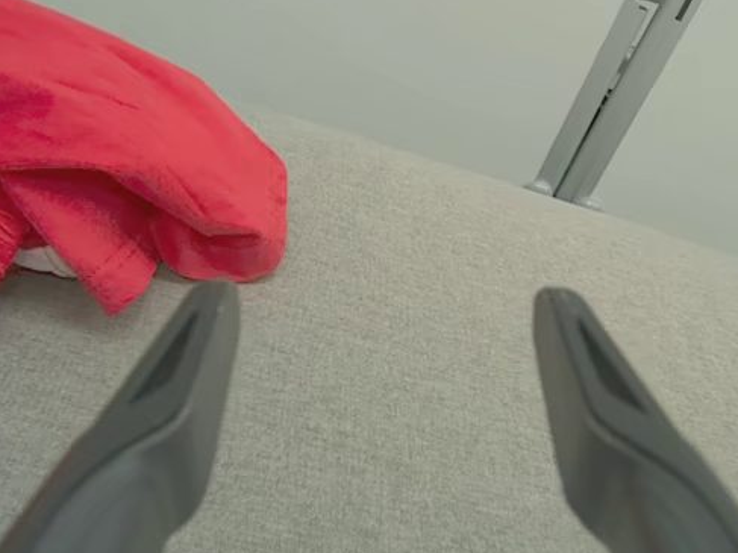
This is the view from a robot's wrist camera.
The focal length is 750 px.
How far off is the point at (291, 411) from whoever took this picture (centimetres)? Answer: 27.3 cm
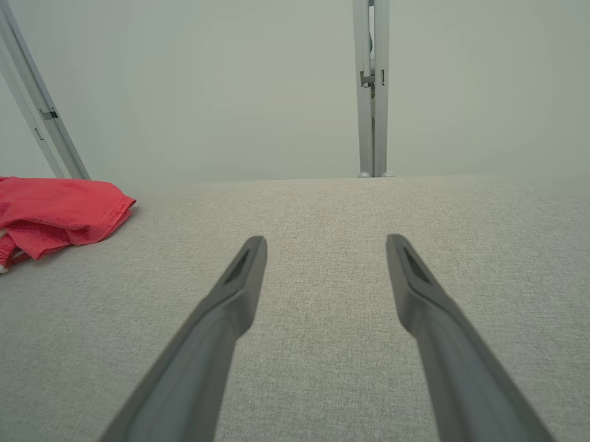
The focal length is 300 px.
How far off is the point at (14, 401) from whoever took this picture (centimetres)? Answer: 24.5 cm
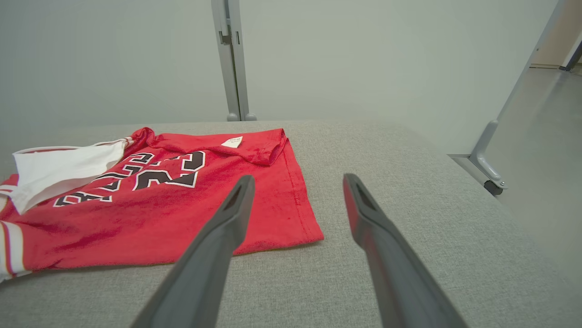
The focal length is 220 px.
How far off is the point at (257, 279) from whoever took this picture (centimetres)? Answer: 21.1 cm
